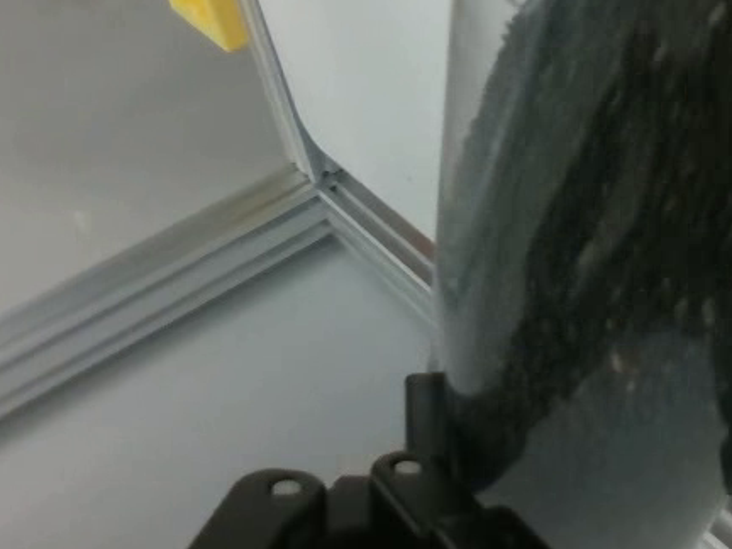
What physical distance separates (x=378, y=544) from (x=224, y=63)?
1178 mm

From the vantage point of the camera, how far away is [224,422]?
0.84 meters

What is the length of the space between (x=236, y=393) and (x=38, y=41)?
27.88 inches

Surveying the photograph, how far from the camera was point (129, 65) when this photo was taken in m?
1.29

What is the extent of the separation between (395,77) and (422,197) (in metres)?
0.09

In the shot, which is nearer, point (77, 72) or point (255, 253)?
point (255, 253)

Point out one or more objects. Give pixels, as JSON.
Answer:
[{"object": "jar", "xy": [671, 204]}]

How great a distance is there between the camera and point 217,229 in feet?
3.14

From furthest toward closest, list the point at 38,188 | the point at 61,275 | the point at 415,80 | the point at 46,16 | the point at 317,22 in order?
the point at 46,16, the point at 38,188, the point at 61,275, the point at 317,22, the point at 415,80

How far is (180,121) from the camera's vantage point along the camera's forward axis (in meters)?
1.19

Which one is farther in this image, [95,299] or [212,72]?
[212,72]

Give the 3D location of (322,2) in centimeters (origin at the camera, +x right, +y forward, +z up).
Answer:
(-2.6, 61.5, 16.4)

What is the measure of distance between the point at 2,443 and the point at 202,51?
60.0 centimetres

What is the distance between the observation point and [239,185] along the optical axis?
1061 millimetres

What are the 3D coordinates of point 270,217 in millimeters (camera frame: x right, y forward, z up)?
(-90, 964, 53)

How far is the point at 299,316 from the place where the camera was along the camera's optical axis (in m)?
0.92

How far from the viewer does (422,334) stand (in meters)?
0.87

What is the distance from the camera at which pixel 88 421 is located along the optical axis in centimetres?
87.4
